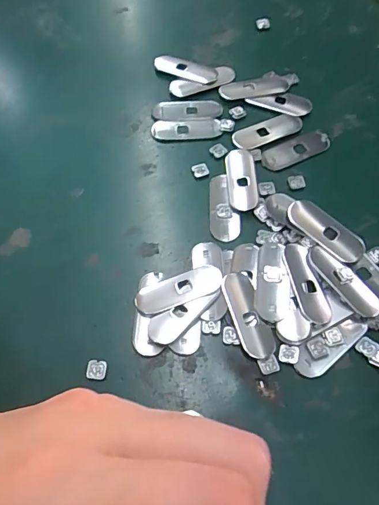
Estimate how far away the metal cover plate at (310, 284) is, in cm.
24.1
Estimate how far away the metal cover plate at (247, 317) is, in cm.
23.5
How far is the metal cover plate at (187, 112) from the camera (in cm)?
30.6
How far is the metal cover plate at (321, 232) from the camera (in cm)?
25.6
